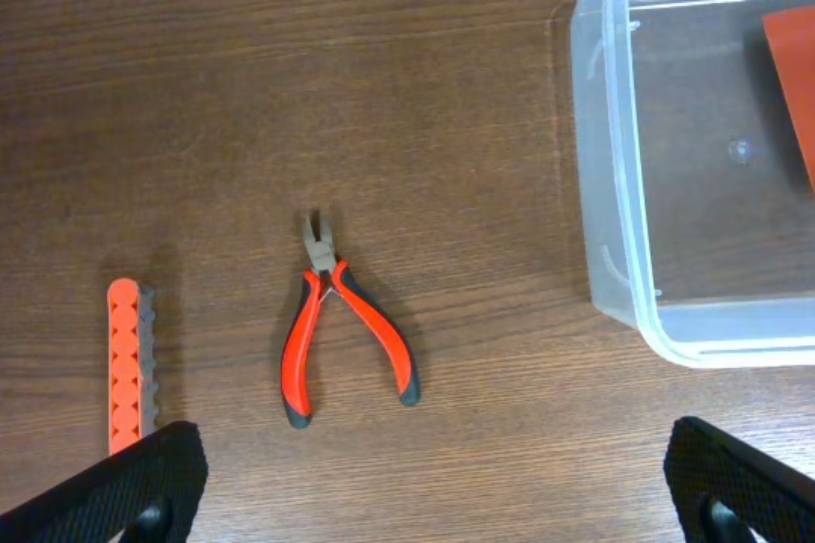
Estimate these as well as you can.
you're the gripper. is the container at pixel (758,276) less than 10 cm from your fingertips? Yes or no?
no

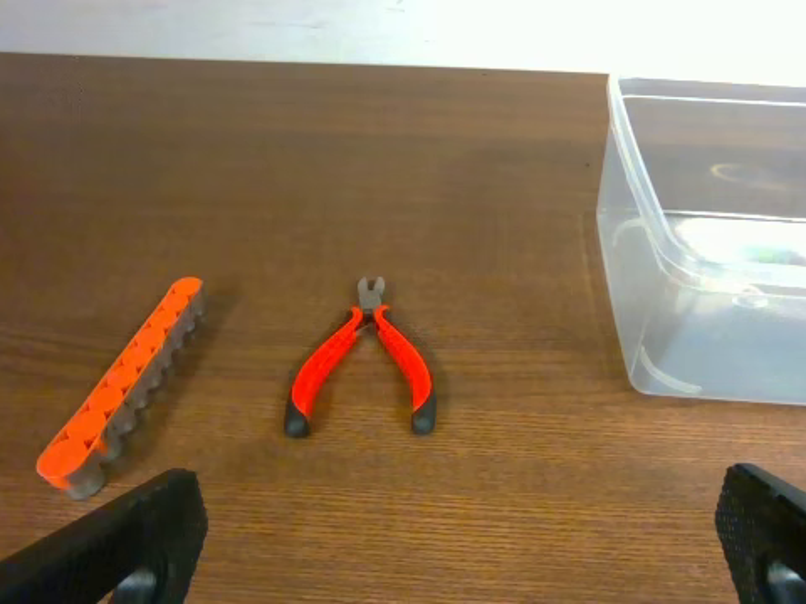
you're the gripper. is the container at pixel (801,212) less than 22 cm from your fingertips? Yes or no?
no

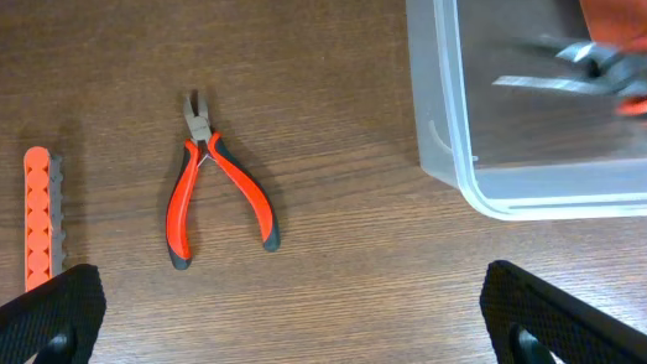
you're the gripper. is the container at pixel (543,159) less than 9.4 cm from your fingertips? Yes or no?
no

